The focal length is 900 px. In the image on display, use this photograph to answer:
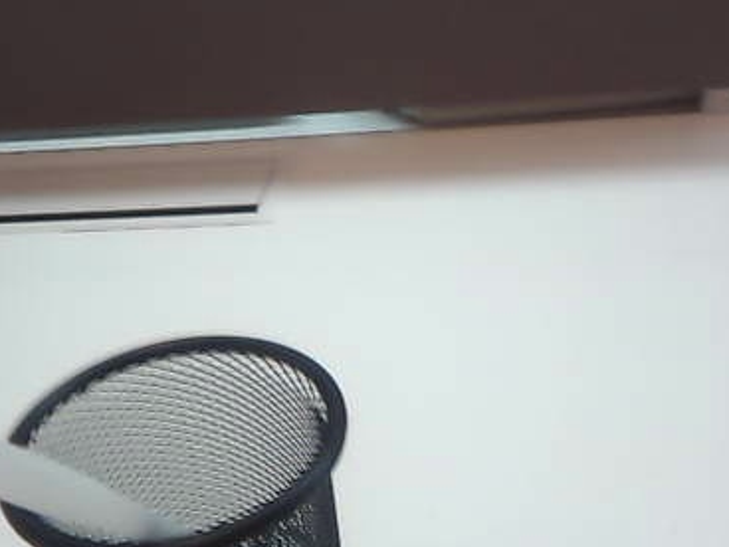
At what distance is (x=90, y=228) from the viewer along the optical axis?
589 mm

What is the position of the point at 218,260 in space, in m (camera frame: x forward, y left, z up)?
(0.534, 0.087, 0.008)

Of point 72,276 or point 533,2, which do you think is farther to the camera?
point 533,2

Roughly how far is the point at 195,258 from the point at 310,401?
1.021 feet

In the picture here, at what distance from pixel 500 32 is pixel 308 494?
0.513 m

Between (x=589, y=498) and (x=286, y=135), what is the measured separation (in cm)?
45.6

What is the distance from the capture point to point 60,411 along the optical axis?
0.250m

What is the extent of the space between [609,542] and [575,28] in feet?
1.425

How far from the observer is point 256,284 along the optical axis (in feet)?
1.658

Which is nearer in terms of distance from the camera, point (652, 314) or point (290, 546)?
point (290, 546)

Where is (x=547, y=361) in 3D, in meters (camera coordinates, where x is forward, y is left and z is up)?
(0.419, -0.084, -0.041)

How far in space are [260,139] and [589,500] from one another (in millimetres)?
458

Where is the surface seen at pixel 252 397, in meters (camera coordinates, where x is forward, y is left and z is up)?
(0.258, 0.032, -0.036)

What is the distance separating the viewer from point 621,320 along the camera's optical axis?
44.7 cm

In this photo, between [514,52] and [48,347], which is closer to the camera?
[48,347]

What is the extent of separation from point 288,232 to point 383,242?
6.3cm

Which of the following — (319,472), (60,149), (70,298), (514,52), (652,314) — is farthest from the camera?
(60,149)

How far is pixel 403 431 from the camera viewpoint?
1.248ft

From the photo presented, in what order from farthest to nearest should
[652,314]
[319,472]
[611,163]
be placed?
[611,163] > [652,314] > [319,472]

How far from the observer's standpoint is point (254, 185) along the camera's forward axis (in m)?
0.635

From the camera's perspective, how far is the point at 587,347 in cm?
42.7

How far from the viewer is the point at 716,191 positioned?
0.571 meters

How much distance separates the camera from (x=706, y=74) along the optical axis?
0.670 metres
